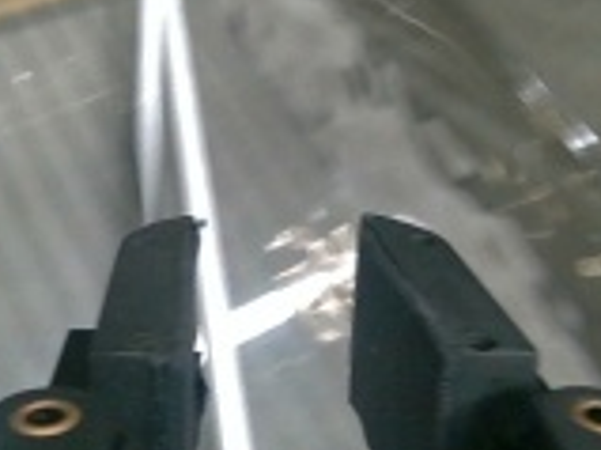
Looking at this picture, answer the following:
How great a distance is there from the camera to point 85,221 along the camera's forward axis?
0.665 ft

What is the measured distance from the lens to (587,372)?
0.170 m

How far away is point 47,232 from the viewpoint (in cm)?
19.9

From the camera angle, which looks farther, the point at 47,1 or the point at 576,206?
the point at 47,1

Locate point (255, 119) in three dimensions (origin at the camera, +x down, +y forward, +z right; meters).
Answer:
(-0.029, 0.229, -0.013)

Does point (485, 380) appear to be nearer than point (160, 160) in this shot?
Yes

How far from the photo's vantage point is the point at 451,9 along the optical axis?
0.167 metres

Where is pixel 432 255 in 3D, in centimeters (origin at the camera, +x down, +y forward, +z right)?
(0.4, 9.7, 1.5)

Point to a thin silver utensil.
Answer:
(168, 103)

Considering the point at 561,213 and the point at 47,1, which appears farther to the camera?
the point at 47,1

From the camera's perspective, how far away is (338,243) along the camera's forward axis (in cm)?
21.5

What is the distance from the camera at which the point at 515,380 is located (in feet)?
0.255

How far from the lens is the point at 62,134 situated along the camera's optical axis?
0.214 metres

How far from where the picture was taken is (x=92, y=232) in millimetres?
202

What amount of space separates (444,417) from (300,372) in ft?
0.393

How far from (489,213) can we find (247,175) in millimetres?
69

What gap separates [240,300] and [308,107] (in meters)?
0.057
